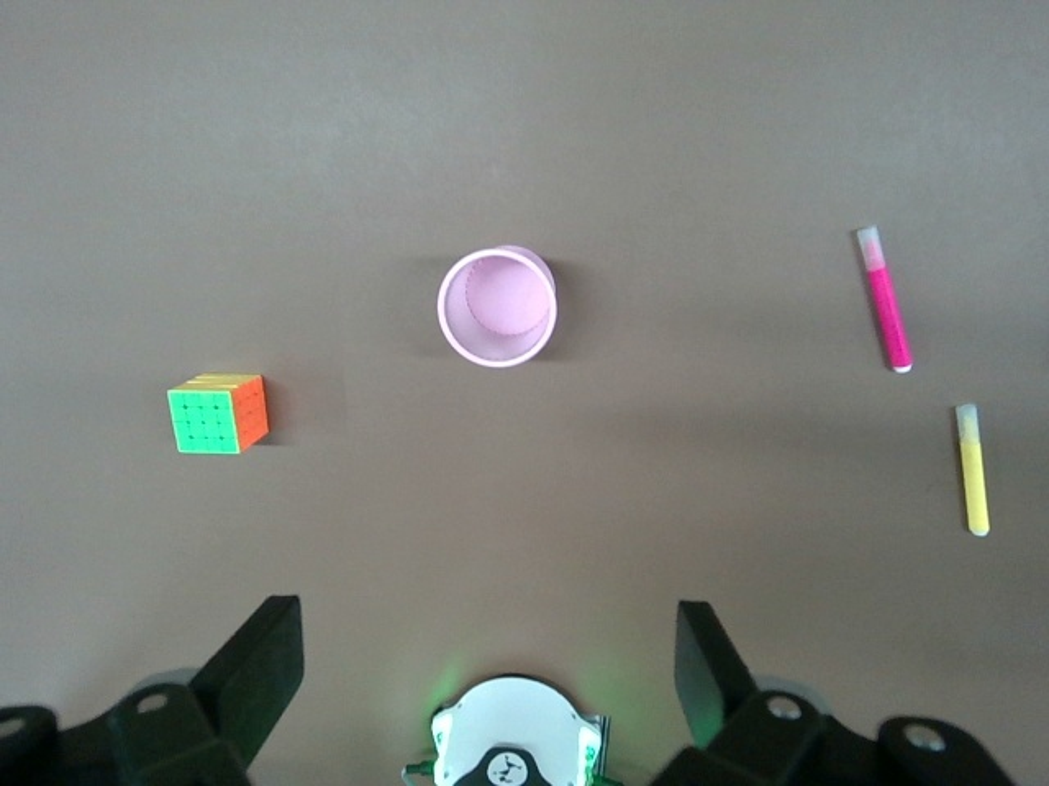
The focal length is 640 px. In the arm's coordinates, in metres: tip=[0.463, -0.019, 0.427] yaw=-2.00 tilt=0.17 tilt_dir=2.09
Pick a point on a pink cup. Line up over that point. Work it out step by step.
Pink cup: pixel (495, 308)
Spot straight below the gripper: (565, 360)
Error right in the picture: about -0.061 m
Error up in the picture: about 0.048 m
Picture right, in the arm's axes = (cos(yaw), sin(yaw)) = (cos(-2.00), sin(-2.00)) = (-0.416, -0.909)
Picture up, in the arm's axes = (-sin(yaw), cos(yaw)) = (0.909, -0.416)
Move = error right * picture right + error up * picture up = -0.061 * (-0.416, -0.909) + 0.048 * (0.909, -0.416) = (0.069, 0.035) m
New position = tip + move = (0.463, -0.019) + (0.069, 0.035) = (0.532, 0.016) m
Distance to move = sqrt(0.069^2 + 0.035^2) = 0.077 m
Already lined up (within 0.02 m)? 0.077 >= 0.02, so no
